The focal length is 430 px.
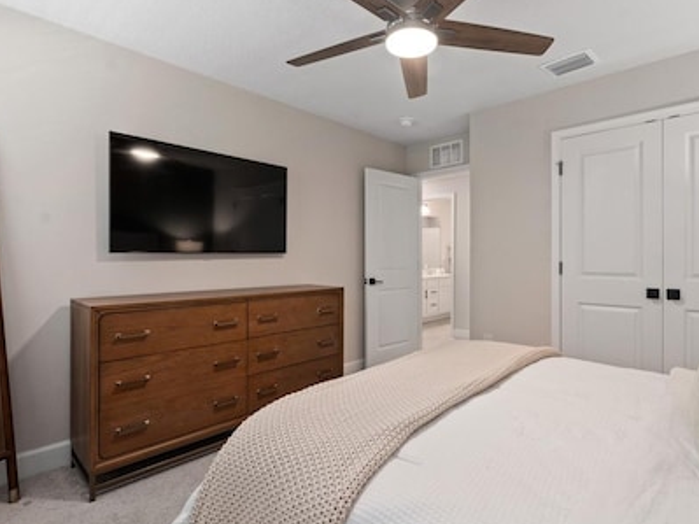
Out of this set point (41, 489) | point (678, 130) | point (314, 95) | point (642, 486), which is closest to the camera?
point (642, 486)

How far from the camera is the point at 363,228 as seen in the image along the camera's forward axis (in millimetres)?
4264

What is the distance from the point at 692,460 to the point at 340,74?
283 centimetres

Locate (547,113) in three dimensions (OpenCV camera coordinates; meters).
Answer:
(1.56, -1.17, 3.29)

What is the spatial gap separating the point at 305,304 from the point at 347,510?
2.18m

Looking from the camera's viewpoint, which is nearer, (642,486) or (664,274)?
(642,486)

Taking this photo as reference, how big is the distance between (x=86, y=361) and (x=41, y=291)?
58 cm

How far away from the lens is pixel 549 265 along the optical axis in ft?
10.9

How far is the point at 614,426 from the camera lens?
1.21 metres

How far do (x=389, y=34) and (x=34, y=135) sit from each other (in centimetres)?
201

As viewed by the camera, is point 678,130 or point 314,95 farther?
point 314,95

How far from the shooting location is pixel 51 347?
99.0 inches

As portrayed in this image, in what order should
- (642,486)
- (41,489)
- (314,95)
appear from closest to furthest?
(642,486), (41,489), (314,95)

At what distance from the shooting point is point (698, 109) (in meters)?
2.63

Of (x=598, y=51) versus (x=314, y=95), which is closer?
(x=598, y=51)

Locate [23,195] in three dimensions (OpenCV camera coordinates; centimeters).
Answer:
(-173, -36, 241)

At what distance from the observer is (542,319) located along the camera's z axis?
336 centimetres

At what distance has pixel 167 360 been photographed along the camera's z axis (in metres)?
2.38

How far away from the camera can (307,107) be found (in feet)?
12.2

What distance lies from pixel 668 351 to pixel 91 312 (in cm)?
340

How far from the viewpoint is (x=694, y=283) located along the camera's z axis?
105 inches

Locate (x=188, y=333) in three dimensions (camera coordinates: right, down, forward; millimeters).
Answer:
(-874, 390, 2452)

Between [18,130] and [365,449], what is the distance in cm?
251
